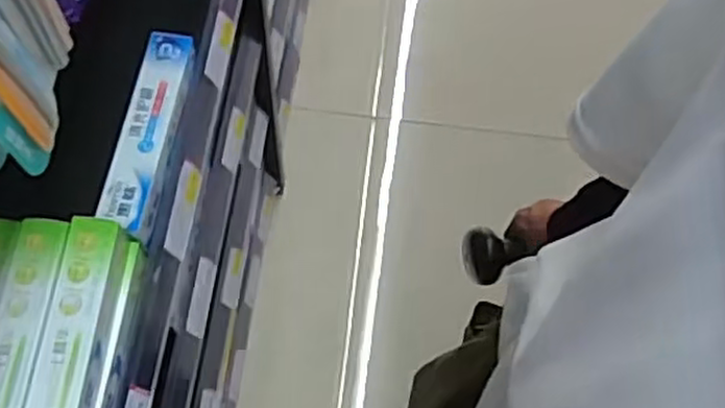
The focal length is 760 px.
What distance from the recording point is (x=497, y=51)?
2.393 m

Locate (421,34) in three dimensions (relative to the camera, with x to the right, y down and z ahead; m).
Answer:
(0.172, -0.508, 2.278)

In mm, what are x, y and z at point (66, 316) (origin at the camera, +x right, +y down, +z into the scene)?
(-252, 96, 624)

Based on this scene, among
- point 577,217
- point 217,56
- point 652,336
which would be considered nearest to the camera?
point 652,336

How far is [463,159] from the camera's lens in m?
1.951

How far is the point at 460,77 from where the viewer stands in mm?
2316

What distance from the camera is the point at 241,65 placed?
3.686ft

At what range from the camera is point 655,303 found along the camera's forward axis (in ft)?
1.183

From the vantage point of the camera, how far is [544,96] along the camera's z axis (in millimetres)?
2368

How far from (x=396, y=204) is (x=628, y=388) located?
1563mm

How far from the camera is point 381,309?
6.367 ft

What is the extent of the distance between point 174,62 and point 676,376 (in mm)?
604

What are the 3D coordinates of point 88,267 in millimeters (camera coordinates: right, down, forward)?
(-239, 55, 639)

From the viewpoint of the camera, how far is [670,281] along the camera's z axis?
355mm

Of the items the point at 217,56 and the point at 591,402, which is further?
the point at 217,56

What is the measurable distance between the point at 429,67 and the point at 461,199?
501mm

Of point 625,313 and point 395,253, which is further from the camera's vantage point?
point 395,253

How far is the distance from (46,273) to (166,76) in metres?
0.249

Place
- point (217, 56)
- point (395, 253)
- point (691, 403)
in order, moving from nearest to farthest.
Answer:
point (691, 403) < point (217, 56) < point (395, 253)

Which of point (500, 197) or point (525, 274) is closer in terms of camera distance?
point (525, 274)

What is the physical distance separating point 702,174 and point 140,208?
52.3 centimetres

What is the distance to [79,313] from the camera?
627 mm

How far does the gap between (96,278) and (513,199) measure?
1.494 metres
